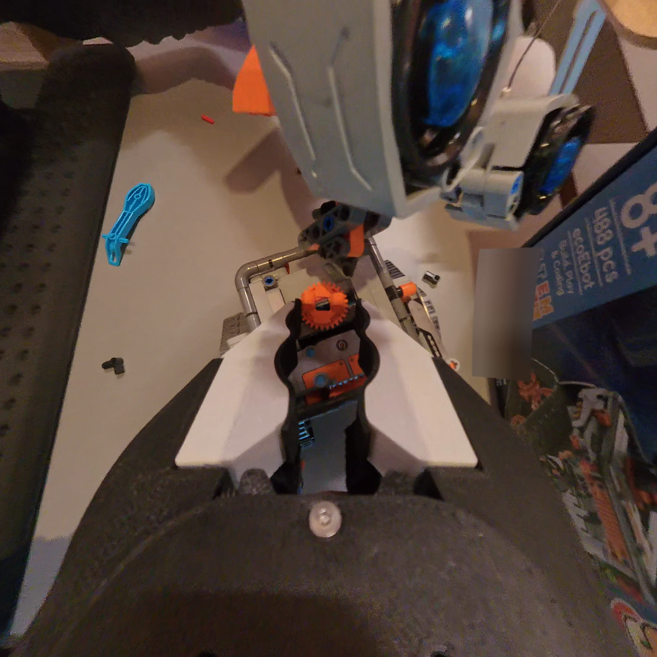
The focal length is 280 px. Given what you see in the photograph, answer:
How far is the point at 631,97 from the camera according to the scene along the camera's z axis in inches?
12.85

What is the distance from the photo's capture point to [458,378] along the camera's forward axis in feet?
0.281

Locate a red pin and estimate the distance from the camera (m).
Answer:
[207,118], 0.332 m

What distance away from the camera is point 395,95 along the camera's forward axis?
0.036 m

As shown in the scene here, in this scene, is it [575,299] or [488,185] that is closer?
[488,185]

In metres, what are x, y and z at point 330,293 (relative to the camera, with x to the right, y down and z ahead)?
(0.001, -0.019, 0.153)

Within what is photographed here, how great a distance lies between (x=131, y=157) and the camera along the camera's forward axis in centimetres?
32.5

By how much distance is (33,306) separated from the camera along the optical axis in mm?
262

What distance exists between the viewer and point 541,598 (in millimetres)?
41

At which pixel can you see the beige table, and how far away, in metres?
(177, 320), 0.277 metres

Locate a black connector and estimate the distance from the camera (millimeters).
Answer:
(114,364), 261 millimeters

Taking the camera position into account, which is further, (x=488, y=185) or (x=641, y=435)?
(x=641, y=435)

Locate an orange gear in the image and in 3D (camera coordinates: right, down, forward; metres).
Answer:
(323, 305), at (-0.003, -0.013, 0.153)

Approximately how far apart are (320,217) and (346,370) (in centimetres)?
7.7

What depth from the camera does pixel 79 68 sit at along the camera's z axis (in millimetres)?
333

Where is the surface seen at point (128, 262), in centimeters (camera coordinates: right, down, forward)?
(-21.3, -7.0, 29.4)

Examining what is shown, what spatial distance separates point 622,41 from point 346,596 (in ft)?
2.045

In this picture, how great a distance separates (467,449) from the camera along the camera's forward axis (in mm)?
65

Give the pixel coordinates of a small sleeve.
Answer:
(431, 277)

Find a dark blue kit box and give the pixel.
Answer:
(604, 249)

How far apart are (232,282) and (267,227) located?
7.1 centimetres

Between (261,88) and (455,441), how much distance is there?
10.2cm

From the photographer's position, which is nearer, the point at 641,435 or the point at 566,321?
the point at 641,435
